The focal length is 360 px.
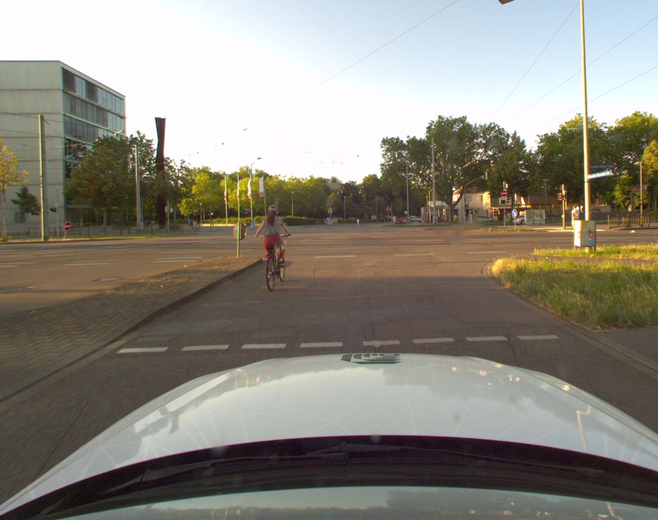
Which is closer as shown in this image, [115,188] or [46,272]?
[46,272]

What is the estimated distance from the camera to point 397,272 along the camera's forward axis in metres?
9.62

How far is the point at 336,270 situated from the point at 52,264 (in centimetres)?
1050

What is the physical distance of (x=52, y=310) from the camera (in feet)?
20.4

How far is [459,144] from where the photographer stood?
50.6 metres

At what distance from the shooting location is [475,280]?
27.3ft

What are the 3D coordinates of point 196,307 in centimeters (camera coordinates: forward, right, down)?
(655, -220, 76)

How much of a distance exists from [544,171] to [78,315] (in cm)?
6139

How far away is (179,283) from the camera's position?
816 cm

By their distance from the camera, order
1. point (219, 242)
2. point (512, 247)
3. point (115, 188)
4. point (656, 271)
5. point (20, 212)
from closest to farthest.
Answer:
point (656, 271), point (512, 247), point (219, 242), point (115, 188), point (20, 212)

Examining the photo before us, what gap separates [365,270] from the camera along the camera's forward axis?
10.2 meters

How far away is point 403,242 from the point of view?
60.2ft

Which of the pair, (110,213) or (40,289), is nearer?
(40,289)

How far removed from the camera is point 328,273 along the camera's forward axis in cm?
968

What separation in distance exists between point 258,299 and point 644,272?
807 cm

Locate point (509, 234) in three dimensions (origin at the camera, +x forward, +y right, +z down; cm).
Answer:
(2097, 1116, -154)

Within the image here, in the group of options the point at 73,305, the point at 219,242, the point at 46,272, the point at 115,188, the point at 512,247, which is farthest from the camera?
the point at 115,188

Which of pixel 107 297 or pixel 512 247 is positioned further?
pixel 512 247

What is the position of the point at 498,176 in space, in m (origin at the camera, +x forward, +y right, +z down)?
(44.20, 22.48, -10.75)

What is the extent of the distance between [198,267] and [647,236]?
2169cm

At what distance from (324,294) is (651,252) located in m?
11.0

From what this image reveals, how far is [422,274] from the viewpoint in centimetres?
911

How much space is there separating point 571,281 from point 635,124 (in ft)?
215
